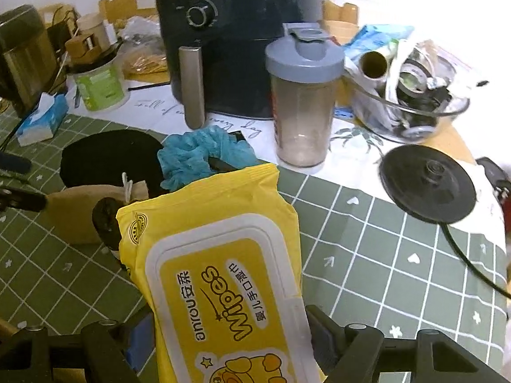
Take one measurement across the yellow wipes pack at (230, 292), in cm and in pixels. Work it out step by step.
Actual span ≈ 6.0 cm
Edges: (149, 304), (298, 282)
Apparent span = √((298 - 149)² + (304 - 282)²) = 151 px
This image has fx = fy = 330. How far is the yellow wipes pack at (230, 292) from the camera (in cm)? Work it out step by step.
Distance = focal length × actual span / apparent span = 330 × 6.0 / 151 = 13.1 cm
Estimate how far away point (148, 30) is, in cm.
64.7
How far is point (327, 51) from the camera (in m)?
0.299
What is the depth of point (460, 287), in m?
0.305
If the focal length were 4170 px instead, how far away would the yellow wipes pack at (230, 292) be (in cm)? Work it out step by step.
Distance = focal length × actual span / apparent span = 4170 × 6.0 / 151 = 165.7 cm
